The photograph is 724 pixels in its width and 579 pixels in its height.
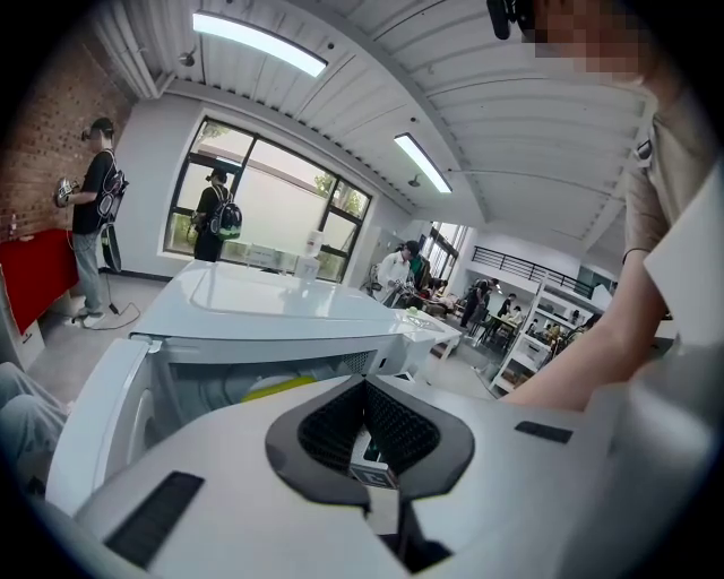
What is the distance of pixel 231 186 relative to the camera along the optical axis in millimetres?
2066

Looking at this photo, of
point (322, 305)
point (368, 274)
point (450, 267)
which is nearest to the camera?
point (322, 305)

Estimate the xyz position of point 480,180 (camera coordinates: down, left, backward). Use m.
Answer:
(-1.670, -1.775, -1.992)

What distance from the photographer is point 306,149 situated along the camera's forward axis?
232.7cm

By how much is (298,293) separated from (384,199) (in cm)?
392.7

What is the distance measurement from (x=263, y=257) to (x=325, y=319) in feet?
8.799

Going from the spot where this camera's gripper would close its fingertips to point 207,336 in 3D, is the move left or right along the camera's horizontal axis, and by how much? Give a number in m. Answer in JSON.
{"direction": "left", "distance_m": 0.144}

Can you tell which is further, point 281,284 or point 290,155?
point 290,155

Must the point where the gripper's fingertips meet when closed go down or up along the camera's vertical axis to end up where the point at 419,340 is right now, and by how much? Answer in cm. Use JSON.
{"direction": "down", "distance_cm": 3.6}

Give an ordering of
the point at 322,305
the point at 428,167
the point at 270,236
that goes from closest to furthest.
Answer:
1. the point at 322,305
2. the point at 428,167
3. the point at 270,236

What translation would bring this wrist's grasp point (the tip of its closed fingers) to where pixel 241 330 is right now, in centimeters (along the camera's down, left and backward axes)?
(-1.4, 12.8, -3.9)

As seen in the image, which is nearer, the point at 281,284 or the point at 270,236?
the point at 281,284

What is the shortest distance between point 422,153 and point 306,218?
2.331 m

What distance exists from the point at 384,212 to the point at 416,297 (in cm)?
224.5

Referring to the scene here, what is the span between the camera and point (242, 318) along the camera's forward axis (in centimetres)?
16.9

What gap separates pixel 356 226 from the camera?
378.6 cm

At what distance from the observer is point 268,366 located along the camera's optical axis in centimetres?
35.5

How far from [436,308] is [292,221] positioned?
159.28 inches

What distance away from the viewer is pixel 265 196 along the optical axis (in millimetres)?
2488

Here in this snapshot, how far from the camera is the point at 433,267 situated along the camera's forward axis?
521.7 centimetres

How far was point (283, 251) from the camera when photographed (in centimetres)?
304.0

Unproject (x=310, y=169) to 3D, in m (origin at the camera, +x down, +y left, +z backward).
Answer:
(-2.303, 0.956, -2.739)

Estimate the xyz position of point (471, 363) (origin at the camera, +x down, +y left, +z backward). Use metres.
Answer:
(1.383, -2.100, -2.817)

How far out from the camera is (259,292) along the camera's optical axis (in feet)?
0.825

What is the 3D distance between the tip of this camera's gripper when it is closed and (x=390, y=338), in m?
0.189

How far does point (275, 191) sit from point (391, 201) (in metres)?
2.526

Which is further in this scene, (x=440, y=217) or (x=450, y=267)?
(x=450, y=267)
